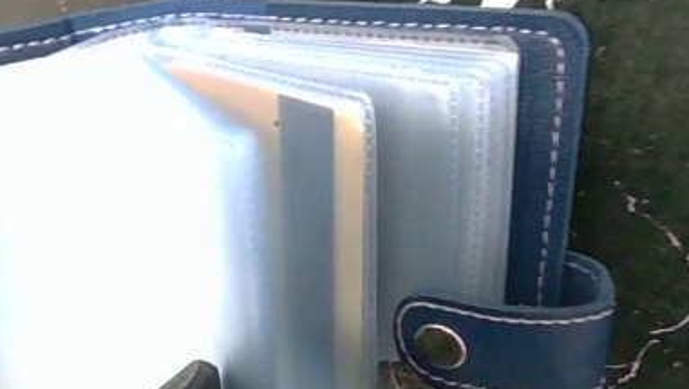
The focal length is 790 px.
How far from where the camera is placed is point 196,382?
0.414 ft

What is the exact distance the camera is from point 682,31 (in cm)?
12.3

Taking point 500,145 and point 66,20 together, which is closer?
point 500,145

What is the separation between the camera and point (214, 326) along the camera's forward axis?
0.139 m

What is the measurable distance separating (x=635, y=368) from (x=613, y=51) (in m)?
0.060

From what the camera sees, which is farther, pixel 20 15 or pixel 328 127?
pixel 20 15

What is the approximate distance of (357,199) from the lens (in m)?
0.124

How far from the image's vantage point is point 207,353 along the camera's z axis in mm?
143

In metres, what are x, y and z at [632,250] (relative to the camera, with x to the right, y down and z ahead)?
(0.051, 0.010, 0.139)

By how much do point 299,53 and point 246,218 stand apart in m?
0.031

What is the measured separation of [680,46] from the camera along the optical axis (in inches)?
4.87

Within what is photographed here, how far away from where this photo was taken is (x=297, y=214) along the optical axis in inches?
5.14

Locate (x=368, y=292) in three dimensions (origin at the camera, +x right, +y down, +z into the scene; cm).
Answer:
(0.4, 1.6, 13.1)

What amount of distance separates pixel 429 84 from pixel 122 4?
3.05 inches

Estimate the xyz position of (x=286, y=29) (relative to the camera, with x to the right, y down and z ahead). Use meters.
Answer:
(-0.011, -0.030, 0.149)

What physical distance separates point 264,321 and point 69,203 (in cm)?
4.1

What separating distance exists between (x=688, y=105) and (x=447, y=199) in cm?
4.0

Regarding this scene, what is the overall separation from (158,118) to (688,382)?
10.7 cm

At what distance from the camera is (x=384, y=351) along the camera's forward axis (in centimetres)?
14.2

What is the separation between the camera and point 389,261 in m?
0.136

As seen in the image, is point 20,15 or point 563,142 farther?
point 20,15
